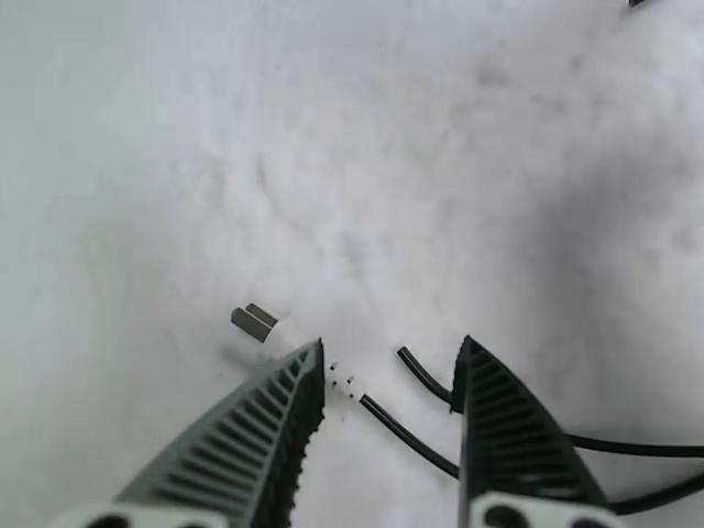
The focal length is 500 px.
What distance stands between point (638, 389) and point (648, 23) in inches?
5.42

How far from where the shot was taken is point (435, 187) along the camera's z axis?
0.192 m

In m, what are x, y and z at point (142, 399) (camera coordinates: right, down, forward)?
(-0.082, 0.052, 0.196)

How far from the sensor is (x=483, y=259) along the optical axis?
0.595ft

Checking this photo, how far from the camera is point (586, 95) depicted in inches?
7.42

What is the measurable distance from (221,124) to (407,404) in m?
0.142

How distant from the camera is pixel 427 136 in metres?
0.198

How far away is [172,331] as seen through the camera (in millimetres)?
200

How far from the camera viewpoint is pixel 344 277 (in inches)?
7.49

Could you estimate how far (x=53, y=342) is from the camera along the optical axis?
21.0 cm

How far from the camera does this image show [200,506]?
0.077 m

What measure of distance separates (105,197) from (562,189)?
19.2cm

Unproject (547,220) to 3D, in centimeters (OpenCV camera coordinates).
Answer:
(7.1, -1.7, 18.0)

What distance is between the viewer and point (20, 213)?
0.230m

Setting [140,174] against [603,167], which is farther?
[140,174]

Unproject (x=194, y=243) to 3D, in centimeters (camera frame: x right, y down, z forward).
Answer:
(-6.6, -0.9, 20.8)

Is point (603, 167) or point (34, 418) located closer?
point (603, 167)

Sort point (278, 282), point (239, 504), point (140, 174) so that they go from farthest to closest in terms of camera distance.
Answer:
point (140, 174), point (278, 282), point (239, 504)

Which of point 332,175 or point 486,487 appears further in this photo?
point 332,175

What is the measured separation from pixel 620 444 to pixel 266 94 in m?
0.190

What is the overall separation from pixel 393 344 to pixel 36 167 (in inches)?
7.41

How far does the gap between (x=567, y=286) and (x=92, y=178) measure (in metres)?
0.205

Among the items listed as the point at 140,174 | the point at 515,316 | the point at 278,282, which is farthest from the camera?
the point at 140,174
